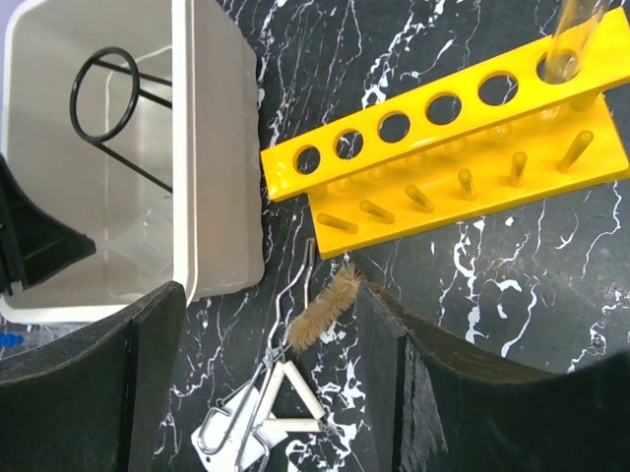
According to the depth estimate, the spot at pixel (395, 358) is 3.8 in from the camera.
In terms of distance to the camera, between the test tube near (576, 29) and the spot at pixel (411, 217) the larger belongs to the spot at pixel (411, 217).
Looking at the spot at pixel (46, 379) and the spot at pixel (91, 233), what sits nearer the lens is the spot at pixel (46, 379).
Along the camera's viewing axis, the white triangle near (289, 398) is 15.3 in out.
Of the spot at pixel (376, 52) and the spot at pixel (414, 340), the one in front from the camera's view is the spot at pixel (414, 340).
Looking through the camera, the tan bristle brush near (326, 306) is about 14.2 in away.
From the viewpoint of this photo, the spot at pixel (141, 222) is 18.8 in away.
